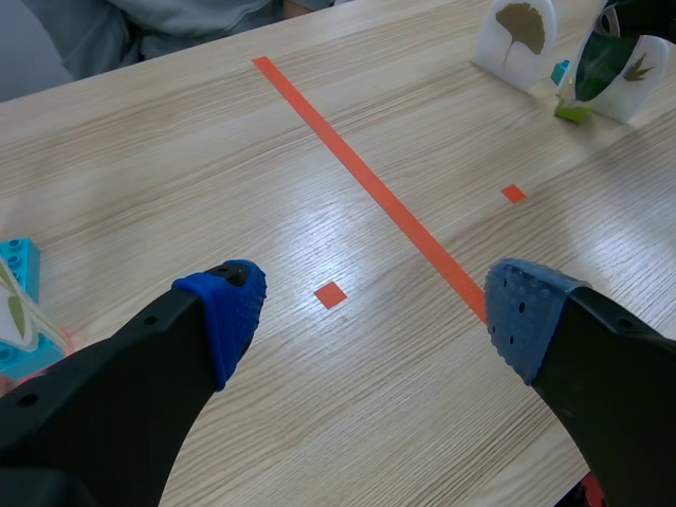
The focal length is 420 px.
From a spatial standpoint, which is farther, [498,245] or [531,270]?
[498,245]

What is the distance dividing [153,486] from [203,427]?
0.217 m

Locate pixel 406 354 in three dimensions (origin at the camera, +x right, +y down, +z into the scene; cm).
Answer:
(5.3, 7.8, 31.8)

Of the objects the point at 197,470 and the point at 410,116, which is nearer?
the point at 197,470

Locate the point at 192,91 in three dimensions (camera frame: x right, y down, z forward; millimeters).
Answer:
(-165, -183, 473)

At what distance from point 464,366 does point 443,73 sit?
36.5 cm

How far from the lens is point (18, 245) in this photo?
1.078 ft

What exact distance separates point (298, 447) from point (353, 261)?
15.4cm

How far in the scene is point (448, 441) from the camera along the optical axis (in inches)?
11.23

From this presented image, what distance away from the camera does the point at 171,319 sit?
0.297 feet

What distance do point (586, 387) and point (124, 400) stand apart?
0.313 feet

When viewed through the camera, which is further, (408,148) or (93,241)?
(408,148)

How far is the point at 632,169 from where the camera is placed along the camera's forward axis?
435 mm

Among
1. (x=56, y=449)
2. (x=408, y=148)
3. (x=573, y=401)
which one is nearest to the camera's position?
(x=56, y=449)

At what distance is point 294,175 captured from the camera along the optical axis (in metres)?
0.411

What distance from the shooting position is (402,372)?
31.1 centimetres

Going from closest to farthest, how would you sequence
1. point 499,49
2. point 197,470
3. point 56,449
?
point 56,449 → point 197,470 → point 499,49

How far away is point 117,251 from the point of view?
35.8 centimetres

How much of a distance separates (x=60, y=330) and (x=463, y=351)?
310 millimetres

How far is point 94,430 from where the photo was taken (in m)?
0.070

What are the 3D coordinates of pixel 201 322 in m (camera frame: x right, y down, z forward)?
(-0.033, 0.017, 0.101)

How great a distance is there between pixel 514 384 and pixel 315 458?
156 millimetres

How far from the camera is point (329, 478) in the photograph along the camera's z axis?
271 millimetres
